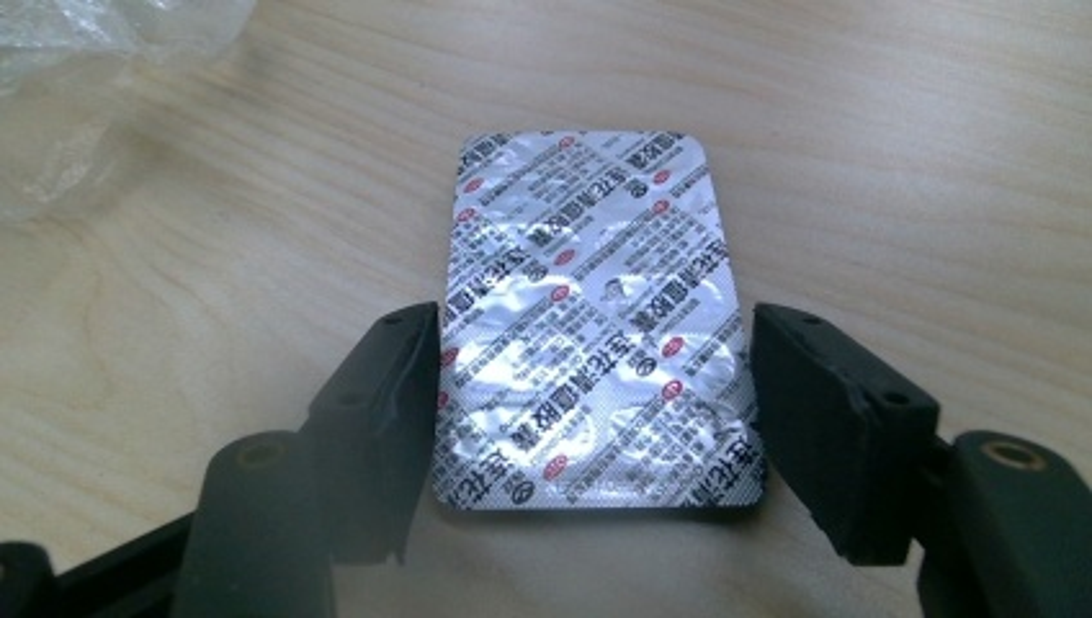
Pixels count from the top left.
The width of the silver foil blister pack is 4.8 cm.
